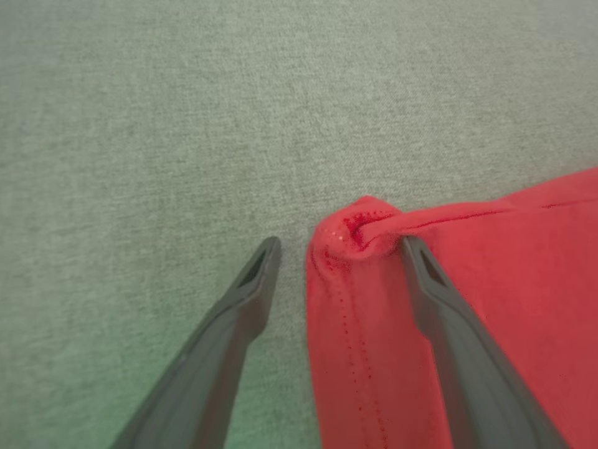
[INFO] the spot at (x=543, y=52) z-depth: 157 mm.
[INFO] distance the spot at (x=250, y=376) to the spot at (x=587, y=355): 117 mm.
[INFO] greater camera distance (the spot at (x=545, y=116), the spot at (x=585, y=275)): The spot at (x=545, y=116).
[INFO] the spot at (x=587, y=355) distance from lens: 90 mm.
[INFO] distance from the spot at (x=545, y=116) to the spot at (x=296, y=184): 134 mm.
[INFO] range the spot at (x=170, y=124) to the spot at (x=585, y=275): 168 mm.
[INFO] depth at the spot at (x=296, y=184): 111 mm.
